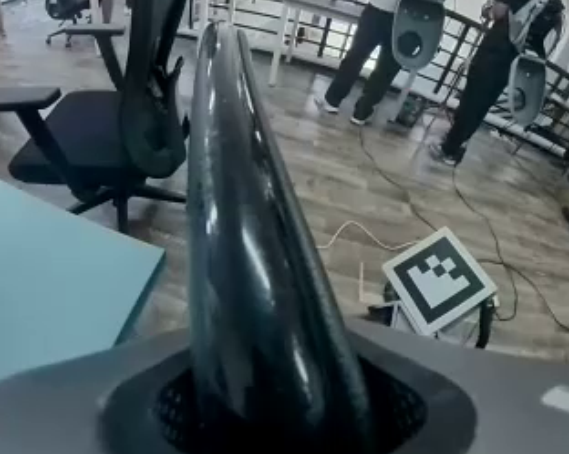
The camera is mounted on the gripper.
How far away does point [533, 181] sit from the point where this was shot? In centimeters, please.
208.5 cm from the camera.
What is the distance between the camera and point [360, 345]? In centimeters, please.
8.9 cm.
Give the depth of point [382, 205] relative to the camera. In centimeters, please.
I'd estimate 149.2 cm.
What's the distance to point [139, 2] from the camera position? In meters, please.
Around 0.368 m.
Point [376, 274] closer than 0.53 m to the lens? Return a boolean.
False
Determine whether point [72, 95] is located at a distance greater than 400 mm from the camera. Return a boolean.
True
